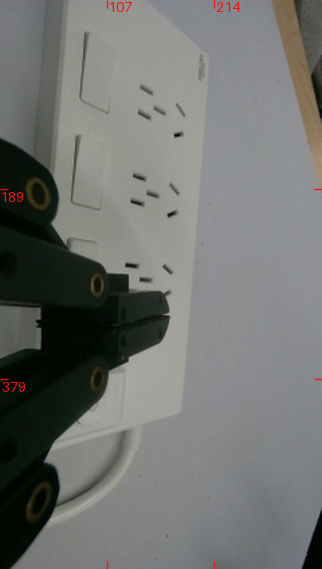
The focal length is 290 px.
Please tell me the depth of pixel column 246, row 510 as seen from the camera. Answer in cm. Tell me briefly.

About 26.2cm from the camera.

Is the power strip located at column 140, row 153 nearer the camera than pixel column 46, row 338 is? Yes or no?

no

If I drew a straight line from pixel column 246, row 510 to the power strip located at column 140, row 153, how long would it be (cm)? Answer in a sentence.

My estimate is 30.7cm.

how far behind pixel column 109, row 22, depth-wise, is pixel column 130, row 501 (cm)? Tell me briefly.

Just about 5.1cm.

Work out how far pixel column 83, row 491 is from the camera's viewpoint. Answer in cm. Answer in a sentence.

I'd estimate 15.8cm.

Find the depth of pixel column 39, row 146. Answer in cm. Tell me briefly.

12.9cm.

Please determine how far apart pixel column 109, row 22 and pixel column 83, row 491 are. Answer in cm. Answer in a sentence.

It's about 23.3cm.

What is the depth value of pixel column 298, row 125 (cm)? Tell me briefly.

Somewhere near 29.0cm.

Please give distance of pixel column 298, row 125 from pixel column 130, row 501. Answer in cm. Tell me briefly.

35.2cm or so.

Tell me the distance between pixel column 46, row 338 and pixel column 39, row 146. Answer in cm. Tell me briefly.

Somewhere around 9.4cm.

